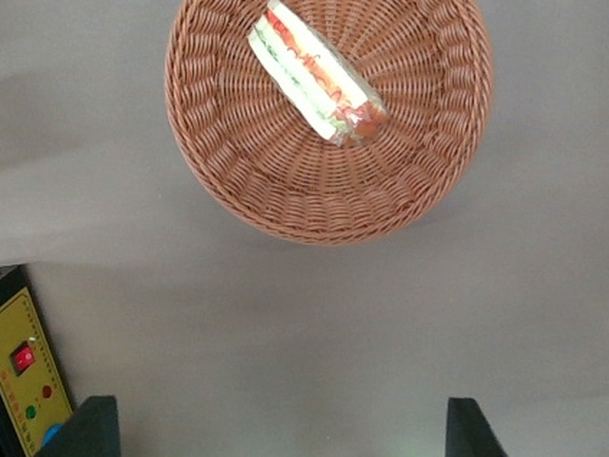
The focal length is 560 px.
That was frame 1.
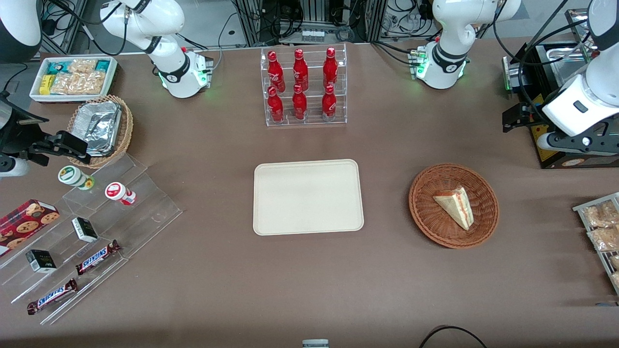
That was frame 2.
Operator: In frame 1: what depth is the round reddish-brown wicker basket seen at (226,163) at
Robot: Estimated at 54.9 centimetres.
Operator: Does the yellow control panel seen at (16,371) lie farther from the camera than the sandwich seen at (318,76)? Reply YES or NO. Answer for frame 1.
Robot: YES.
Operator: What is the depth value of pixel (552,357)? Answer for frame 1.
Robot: Depth: 63.5 centimetres.
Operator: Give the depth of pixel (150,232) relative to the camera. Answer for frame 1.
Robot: About 60.9 centimetres from the camera.
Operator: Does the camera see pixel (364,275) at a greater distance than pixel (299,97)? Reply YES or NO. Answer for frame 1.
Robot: YES.
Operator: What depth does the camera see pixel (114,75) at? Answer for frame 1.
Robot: It's roughly 55.7 centimetres from the lens.
